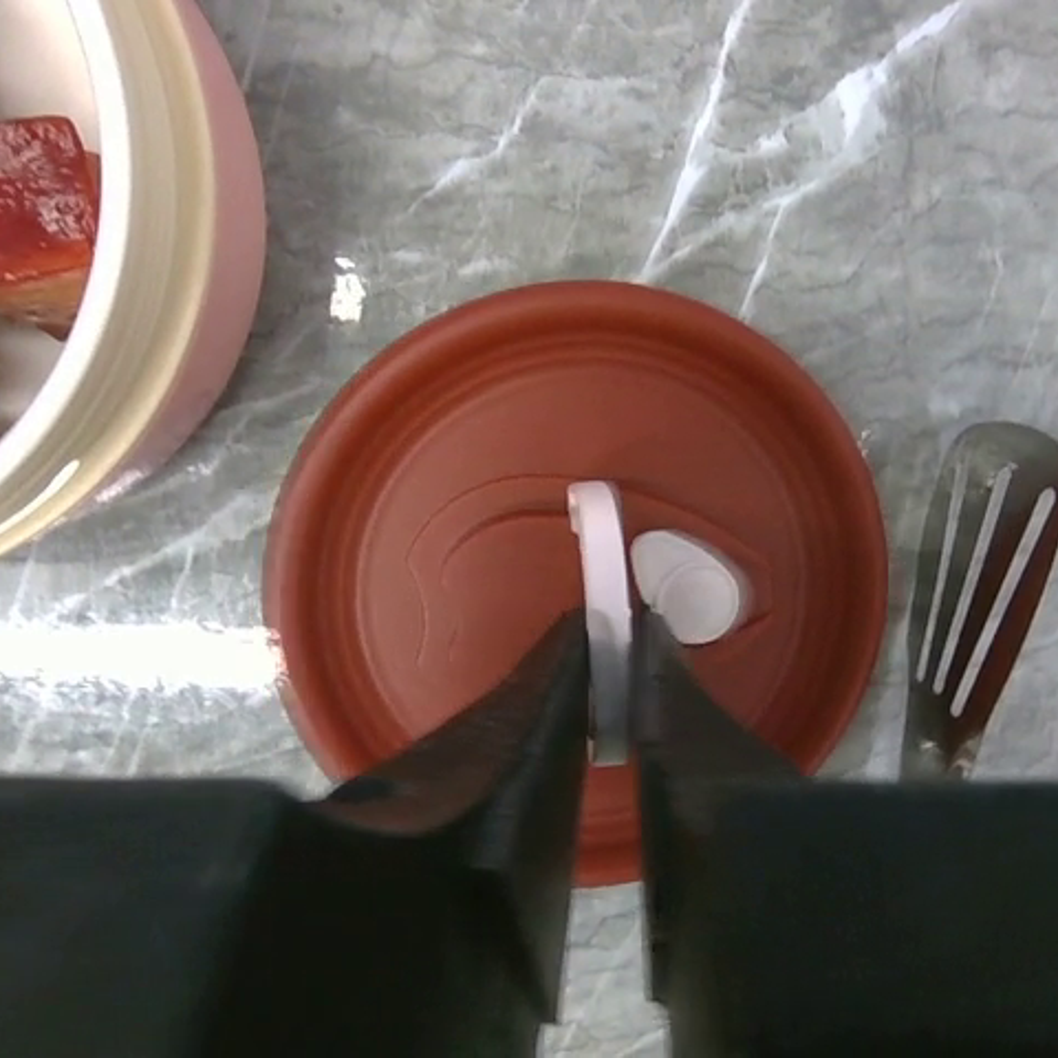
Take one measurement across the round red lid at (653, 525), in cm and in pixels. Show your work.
Actual size ~ 10.6 cm
Edge pixels: (273, 531), (881, 522)
Apparent size = sqrt((881 - 273)**2 + (531 - 522)**2) = 608 px
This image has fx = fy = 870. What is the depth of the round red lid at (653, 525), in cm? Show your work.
Depth = focal length * actual size / apparent size = 870 * 10.6 / 608 = 15.2 cm
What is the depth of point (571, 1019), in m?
0.19
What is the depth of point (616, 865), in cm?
16.7
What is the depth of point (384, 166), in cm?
15.5
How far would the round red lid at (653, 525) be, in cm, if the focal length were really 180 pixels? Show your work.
Depth = focal length * actual size / apparent size = 180 * 10.6 / 608 = 3.1 cm
